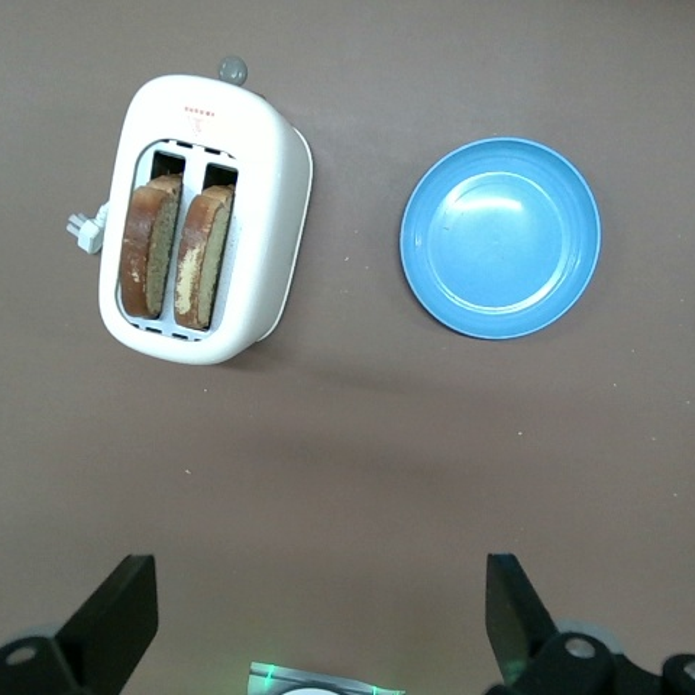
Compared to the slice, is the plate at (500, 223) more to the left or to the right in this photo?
right
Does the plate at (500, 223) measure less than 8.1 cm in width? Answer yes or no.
no
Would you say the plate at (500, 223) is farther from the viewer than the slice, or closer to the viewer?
farther
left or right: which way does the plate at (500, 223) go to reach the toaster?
left
